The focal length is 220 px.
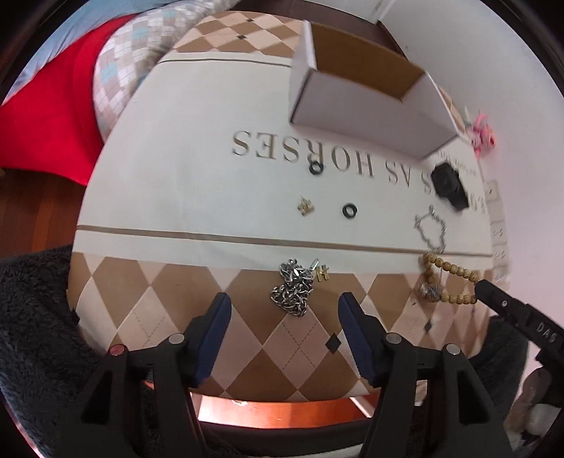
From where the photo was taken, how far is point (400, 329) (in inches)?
7.17

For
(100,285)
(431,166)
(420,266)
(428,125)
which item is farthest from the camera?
(431,166)

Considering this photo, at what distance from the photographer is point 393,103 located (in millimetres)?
146

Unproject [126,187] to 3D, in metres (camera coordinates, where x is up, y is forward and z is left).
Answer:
(0.046, 0.151, 0.140)

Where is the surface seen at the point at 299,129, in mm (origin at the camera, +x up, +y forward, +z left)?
(110, 196, -15)

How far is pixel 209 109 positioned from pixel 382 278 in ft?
0.776

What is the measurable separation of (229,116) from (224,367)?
0.736 feet

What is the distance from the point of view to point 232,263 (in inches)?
6.35

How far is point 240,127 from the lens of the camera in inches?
7.20

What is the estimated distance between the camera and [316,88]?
0.478 feet

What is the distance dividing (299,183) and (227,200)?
6.4 centimetres

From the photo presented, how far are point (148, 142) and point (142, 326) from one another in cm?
16.4

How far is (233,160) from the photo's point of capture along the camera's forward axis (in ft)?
0.576

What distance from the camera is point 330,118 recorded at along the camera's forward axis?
0.184 meters

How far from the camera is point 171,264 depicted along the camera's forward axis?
151 mm

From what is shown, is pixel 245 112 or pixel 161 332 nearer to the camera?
pixel 161 332

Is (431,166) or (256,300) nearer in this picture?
(256,300)
